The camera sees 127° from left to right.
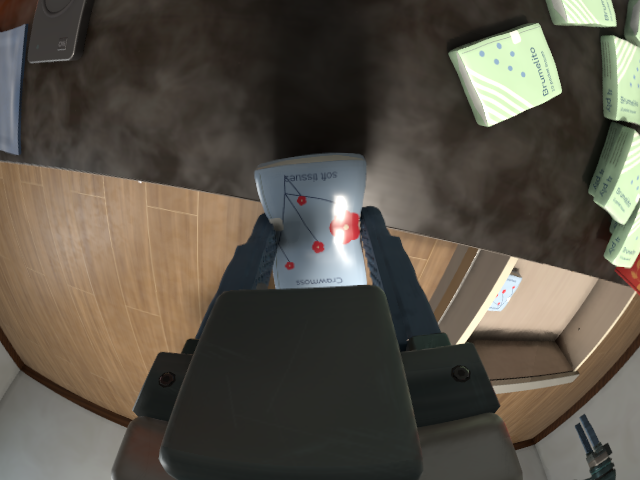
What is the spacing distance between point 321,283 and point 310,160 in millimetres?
73

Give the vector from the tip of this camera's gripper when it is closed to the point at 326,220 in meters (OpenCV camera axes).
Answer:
(0.004, 0.000, -0.018)

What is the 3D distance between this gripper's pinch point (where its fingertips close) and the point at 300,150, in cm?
5.9

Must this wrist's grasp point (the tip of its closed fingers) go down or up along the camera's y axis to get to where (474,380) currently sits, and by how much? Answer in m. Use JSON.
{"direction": "down", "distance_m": 0.041}

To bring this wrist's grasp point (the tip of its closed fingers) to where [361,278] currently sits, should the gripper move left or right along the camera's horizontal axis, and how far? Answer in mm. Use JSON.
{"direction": "right", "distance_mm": 25}

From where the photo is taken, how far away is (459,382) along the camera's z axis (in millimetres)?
52

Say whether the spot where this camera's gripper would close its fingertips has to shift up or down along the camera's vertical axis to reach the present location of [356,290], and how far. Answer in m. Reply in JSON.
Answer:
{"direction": "down", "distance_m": 0.019}

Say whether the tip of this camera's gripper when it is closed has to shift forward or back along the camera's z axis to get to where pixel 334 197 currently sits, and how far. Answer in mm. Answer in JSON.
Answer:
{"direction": "back", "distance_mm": 25}

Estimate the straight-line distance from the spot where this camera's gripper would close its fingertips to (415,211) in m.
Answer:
0.089

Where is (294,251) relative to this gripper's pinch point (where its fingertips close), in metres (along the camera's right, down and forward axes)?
(-0.014, 0.017, -0.009)

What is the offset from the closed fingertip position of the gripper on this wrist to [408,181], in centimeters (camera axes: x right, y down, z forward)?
(6.6, -3.3, 3.5)

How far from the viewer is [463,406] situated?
0.152ft

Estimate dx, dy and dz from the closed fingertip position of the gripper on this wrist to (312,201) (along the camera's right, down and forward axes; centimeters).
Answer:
(-0.3, -0.9, -2.3)

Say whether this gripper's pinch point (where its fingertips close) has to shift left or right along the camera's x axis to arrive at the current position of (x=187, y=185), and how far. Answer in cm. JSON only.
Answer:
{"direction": "left", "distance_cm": 10.3}

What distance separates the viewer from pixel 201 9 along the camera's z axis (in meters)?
0.141

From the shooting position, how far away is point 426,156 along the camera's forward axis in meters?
0.194

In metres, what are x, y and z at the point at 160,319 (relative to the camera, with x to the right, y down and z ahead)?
(-0.597, 0.297, 0.938)

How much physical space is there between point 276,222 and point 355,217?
0.136 feet

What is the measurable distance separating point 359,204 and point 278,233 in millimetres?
46

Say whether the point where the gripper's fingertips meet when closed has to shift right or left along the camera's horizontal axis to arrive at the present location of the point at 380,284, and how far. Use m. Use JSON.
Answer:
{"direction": "right", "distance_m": 0.023}
